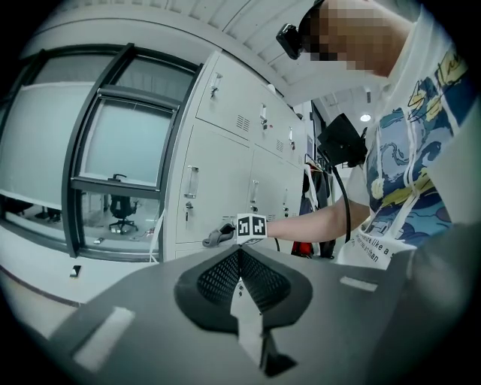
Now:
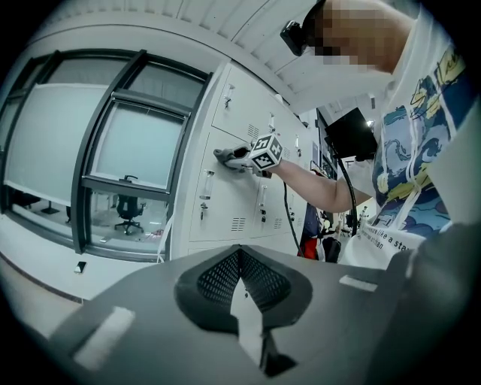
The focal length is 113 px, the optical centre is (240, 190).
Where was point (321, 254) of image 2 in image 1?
[316, 248]
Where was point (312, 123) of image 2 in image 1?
[306, 115]
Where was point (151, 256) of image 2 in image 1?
[145, 255]
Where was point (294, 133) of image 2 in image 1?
[288, 125]
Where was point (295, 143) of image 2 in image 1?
[289, 135]
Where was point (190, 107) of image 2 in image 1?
[180, 101]
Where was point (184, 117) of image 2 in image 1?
[173, 111]
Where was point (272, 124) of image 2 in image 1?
[264, 115]
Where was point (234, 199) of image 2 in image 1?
[222, 196]
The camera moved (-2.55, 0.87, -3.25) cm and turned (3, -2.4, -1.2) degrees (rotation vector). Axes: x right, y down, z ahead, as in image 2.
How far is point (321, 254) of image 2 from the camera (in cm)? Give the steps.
Match in image 1: (316, 248)
Lens distortion: too large to triangulate
Estimated depth ≈ 142.6 cm
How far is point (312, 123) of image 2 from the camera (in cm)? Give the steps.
Match in image 1: (306, 115)
Lens distortion: too large to triangulate
Estimated depth ≈ 209.0 cm
